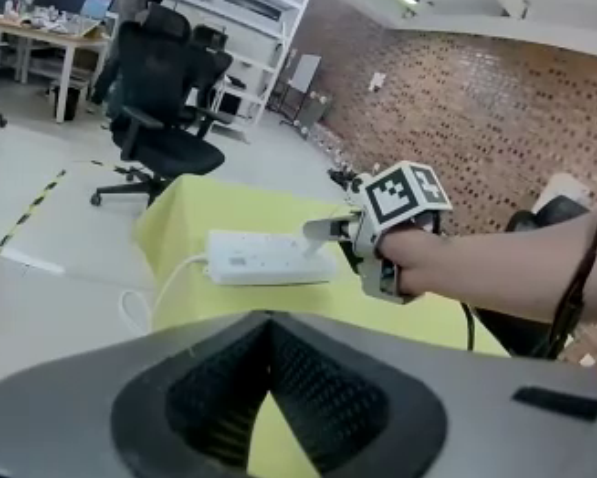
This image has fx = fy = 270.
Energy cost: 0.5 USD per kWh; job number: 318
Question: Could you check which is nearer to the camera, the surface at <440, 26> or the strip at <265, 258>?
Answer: The strip at <265, 258>

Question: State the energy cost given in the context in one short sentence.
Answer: The energy cost is 0.5 USD per kWh.

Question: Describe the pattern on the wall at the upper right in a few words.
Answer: Brick pattern

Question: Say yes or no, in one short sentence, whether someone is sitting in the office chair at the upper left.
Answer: No, the office chair is empty.

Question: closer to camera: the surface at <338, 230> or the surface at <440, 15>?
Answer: The surface at <338, 230>

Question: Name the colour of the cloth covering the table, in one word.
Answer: Yellow

